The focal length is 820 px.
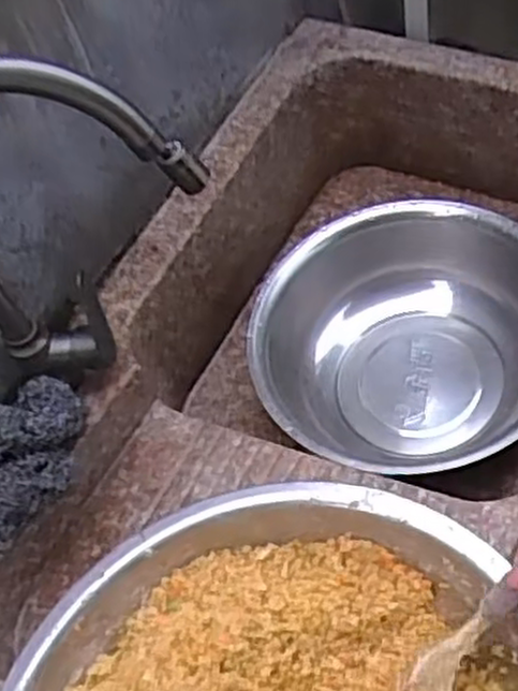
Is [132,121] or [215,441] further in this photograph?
[215,441]

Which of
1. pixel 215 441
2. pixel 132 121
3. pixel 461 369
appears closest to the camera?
pixel 132 121

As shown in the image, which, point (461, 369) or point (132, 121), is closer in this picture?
point (132, 121)

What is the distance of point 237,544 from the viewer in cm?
61.6

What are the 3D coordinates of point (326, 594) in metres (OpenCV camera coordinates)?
(0.050, 0.182, 0.586)

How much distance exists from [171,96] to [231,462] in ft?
1.270

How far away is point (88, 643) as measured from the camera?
59.0 cm

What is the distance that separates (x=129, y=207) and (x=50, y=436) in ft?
0.913

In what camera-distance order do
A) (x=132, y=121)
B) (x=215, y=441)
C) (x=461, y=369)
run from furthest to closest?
(x=461, y=369) → (x=215, y=441) → (x=132, y=121)

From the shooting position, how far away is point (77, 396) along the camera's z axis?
785mm

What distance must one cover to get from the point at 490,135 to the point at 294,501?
603 mm

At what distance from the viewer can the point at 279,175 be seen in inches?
40.19

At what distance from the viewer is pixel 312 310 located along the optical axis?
941 mm

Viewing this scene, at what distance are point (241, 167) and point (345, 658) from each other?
1.832ft

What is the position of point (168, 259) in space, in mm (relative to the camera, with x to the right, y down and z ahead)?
(-87, -86, 882)

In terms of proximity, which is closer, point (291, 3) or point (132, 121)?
point (132, 121)

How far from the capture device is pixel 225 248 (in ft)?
3.170

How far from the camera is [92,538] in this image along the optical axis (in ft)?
2.595

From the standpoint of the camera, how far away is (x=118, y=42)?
80.4 cm

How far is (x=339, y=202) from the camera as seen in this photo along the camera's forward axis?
1.115 metres

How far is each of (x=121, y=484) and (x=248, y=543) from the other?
0.233 metres

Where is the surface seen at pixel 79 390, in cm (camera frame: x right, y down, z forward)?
(-15.9, 4.3, 78.9)

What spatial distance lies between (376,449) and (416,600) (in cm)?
30.7
